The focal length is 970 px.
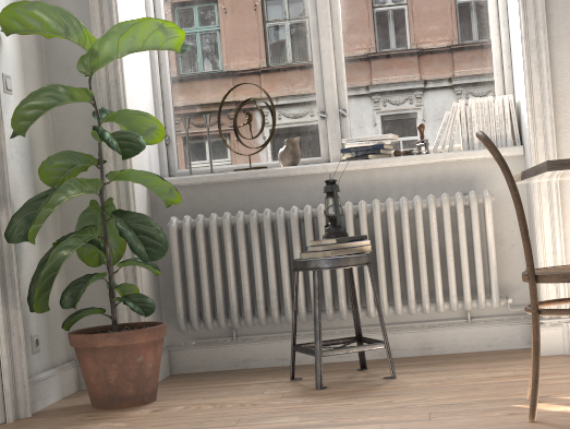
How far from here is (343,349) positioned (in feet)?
12.8

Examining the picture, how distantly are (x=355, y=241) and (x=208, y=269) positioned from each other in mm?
837

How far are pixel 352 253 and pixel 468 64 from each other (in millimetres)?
1299

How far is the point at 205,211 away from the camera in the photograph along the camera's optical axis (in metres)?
4.69

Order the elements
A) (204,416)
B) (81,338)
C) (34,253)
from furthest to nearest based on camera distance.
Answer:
(34,253)
(81,338)
(204,416)

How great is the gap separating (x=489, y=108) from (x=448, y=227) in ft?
2.01

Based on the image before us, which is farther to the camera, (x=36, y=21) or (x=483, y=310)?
(x=483, y=310)

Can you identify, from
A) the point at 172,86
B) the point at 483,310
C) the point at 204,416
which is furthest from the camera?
the point at 172,86

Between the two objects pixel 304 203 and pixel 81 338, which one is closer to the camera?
pixel 81 338

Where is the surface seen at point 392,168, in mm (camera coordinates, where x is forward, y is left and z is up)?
(4560, -512, 216)

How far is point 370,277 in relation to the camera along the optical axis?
3984mm

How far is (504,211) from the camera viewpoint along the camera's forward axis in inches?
177

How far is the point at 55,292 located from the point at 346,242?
1.34 m

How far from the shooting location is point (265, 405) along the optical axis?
143 inches

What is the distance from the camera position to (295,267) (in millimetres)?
4021

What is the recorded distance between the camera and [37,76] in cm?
442

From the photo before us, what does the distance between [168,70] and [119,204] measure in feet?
2.80

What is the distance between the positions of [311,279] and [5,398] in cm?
142

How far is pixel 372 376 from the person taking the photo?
4.07 m

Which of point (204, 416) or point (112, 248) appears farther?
point (112, 248)

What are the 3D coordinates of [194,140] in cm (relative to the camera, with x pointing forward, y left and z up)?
(494, 45, 37)

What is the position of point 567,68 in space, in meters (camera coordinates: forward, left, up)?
(4.18, -1.23, 0.64)

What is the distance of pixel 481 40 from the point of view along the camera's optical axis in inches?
186
